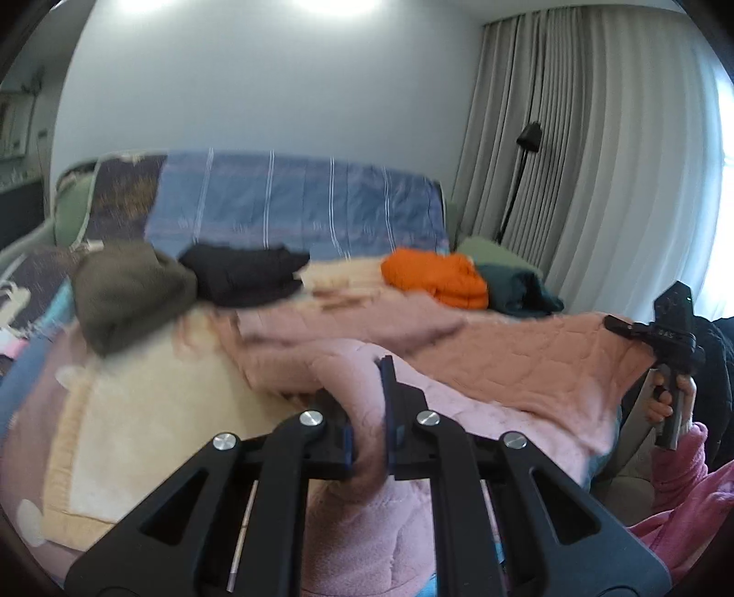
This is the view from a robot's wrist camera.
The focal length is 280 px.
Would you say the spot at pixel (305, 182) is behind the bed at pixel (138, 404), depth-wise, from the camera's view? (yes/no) yes
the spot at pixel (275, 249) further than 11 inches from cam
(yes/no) yes
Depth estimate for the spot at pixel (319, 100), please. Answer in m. 1.282
